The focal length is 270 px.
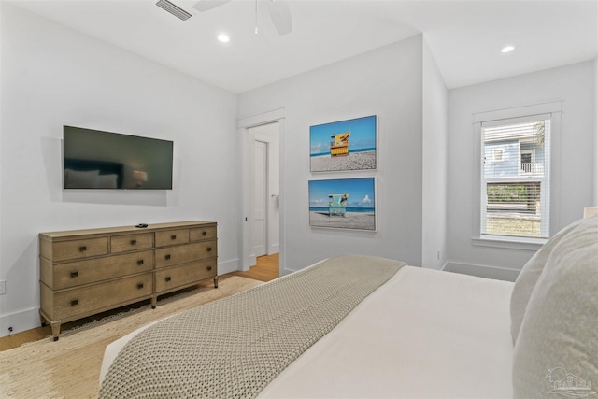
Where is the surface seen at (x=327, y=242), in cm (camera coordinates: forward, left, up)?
(335, -36, -54)

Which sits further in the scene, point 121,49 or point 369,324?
point 121,49

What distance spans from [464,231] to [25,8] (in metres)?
5.56

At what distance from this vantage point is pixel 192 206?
370 centimetres

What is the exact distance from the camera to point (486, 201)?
385cm

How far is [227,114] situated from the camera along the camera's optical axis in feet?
13.7

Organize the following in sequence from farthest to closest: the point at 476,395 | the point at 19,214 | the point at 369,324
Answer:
the point at 19,214 → the point at 369,324 → the point at 476,395

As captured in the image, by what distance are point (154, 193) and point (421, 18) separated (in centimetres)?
344

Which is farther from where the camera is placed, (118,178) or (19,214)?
(118,178)

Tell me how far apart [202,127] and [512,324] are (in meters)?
3.89

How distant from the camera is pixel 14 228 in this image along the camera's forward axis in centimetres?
232

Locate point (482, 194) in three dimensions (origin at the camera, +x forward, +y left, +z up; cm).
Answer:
(386, -266, 7)

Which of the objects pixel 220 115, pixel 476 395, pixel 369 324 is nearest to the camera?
pixel 476 395

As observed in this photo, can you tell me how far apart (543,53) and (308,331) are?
404 cm

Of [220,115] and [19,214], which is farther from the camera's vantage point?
[220,115]

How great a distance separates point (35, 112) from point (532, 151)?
18.4 feet

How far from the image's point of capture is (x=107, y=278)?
2467 mm

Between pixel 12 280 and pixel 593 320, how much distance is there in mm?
3577

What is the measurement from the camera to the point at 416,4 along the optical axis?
228cm

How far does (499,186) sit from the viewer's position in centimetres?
376

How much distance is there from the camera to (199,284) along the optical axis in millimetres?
3604

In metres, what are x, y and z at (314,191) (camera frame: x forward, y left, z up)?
(3.43, -0.20, 0.11)

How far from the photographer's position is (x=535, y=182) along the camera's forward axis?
3512 mm
